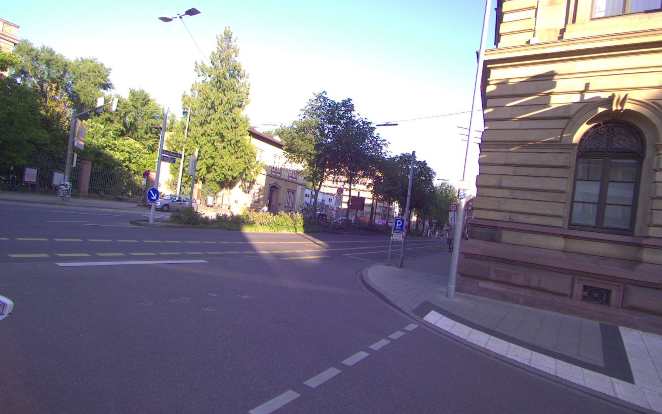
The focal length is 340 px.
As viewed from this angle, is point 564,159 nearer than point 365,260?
Yes

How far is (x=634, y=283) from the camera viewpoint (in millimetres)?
6812

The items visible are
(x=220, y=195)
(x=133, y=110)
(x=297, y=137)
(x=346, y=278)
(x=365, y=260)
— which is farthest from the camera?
(x=133, y=110)

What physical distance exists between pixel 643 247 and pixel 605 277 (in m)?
0.99

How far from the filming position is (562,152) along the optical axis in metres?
7.65

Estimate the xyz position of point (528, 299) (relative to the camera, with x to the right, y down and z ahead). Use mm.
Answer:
(4386, 1788, 7610)

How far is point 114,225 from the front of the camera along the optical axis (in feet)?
42.2

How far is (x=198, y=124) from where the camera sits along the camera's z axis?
35.9 meters

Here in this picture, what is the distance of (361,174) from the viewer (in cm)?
3084

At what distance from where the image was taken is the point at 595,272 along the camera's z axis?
7042 millimetres

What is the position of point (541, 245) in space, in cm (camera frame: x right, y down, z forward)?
(474, 64, 771)

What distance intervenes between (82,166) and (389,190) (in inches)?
1209

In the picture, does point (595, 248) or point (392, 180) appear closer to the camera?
point (595, 248)

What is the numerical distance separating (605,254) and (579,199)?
1315 millimetres

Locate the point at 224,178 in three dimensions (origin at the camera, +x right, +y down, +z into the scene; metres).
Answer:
(-12.09, -4.13, 38.23)

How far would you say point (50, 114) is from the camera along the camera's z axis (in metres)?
26.8

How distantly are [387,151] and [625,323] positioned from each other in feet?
99.2

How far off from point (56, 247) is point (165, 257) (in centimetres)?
218

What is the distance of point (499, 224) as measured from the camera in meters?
8.12

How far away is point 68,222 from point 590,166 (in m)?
16.2

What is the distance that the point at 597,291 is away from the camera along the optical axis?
727 cm

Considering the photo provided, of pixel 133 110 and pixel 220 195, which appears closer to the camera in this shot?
pixel 220 195

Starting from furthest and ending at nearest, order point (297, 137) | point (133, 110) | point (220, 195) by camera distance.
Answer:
point (133, 110), point (220, 195), point (297, 137)
